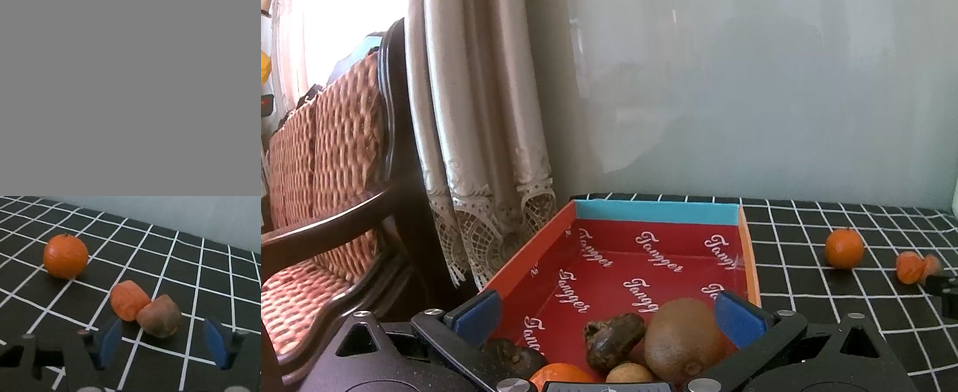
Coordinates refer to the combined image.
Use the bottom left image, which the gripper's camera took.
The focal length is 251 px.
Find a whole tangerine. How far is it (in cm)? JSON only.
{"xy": [65, 256], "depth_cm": 20.1}
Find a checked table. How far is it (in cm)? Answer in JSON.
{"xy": [237, 276], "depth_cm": 28.8}
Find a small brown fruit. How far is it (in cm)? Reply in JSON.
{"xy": [158, 315], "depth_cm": 17.0}
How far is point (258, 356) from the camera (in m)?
0.073
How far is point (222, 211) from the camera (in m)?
0.359
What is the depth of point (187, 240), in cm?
33.9
